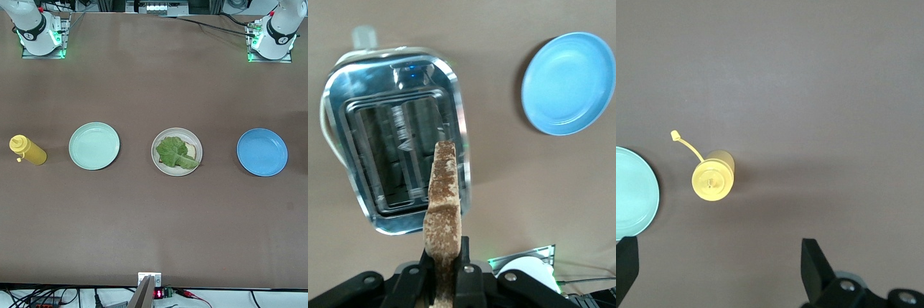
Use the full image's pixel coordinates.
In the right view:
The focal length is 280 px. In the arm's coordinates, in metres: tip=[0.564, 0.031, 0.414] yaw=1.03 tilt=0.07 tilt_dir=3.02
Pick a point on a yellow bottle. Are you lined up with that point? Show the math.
Yellow bottle: pixel (712, 178)
Where the gripper would land: (739, 162)
Offset right in the image: about -0.035 m
Offset up in the image: about -0.004 m
Image right, in the arm's axes = (cos(yaw), sin(yaw)) = (cos(1.03), sin(1.03)) = (0.515, 0.857)
Image up, in the arm's axes = (-sin(yaw), cos(yaw)) = (-0.857, 0.515)
Move = offset right * image right + offset up * image up = -0.035 * (0.515, 0.857) + (-0.004) * (-0.857, 0.515) = (-0.015, -0.032) m
New position = tip + move = (0.564, 0.031) + (-0.015, -0.032) = (0.549, -0.001) m
Length of the move = sqrt((-0.015)^2 + (-0.032)^2) = 0.035 m
Lined up (within 0.02 m)? 0.035 >= 0.02, so no
